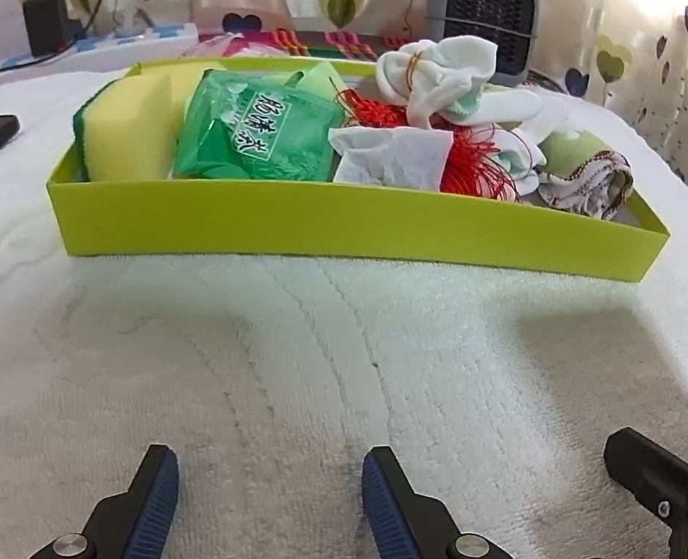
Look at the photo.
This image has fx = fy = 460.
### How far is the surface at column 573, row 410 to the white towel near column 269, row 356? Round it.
11 cm

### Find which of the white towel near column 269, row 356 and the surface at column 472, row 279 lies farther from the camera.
the surface at column 472, row 279

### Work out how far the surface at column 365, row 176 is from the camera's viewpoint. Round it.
19 cm

